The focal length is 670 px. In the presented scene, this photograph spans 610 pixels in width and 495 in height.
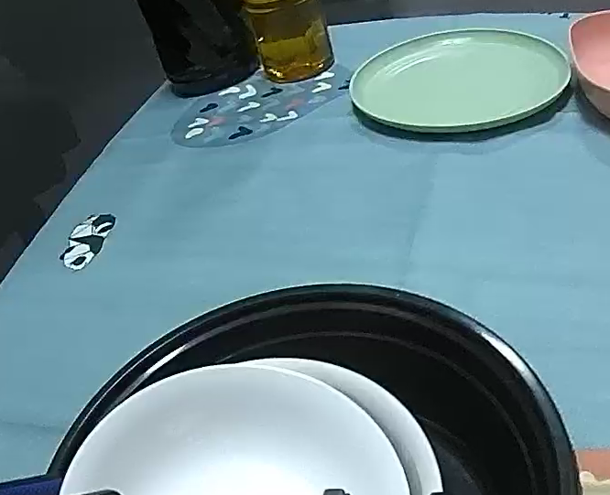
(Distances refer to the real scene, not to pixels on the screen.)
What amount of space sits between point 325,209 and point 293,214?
0.72 inches

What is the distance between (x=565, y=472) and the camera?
0.166m

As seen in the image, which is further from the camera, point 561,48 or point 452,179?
point 561,48

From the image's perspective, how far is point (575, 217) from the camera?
0.321m

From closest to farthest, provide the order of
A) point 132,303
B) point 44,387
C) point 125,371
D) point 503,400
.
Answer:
point 503,400 → point 125,371 → point 44,387 → point 132,303

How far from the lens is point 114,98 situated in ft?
2.378

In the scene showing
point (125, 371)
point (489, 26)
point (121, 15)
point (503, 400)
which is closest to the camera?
point (503, 400)

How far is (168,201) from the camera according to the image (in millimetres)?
428

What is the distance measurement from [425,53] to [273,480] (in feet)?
1.269

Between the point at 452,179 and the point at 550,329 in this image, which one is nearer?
the point at 550,329

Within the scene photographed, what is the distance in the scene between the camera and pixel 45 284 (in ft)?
1.308

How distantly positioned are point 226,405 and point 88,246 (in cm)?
25.5

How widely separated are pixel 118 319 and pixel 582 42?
1.120ft

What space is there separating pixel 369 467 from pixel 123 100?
2.147 feet

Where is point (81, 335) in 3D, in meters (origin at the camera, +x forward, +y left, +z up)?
(0.350, 0.120, -0.044)

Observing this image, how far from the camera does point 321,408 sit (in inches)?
7.19

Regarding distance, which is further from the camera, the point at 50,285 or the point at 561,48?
the point at 561,48

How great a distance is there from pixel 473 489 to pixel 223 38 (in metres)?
0.413

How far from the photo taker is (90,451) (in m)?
0.185

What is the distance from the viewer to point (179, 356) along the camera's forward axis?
0.247 metres

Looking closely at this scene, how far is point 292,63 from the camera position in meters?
0.511

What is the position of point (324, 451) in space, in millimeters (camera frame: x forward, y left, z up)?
(178, -5, -55)

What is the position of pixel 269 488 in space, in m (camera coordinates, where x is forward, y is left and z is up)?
(0.181, 0.011, -0.066)
